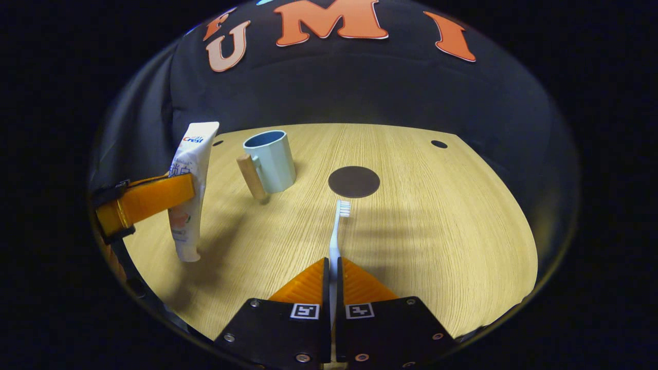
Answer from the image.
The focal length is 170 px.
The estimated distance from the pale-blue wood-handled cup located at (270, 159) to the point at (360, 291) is 23 cm.
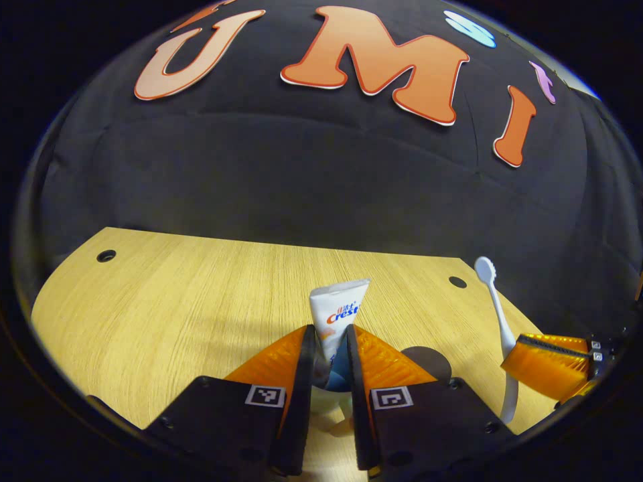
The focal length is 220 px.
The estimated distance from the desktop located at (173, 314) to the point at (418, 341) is 36 cm.
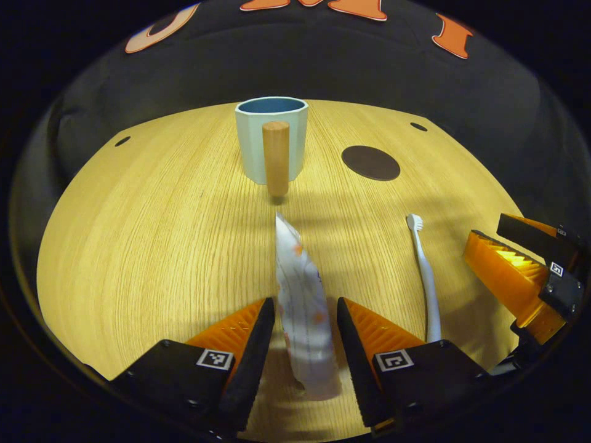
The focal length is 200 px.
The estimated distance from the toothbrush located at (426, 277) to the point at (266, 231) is 17 cm.
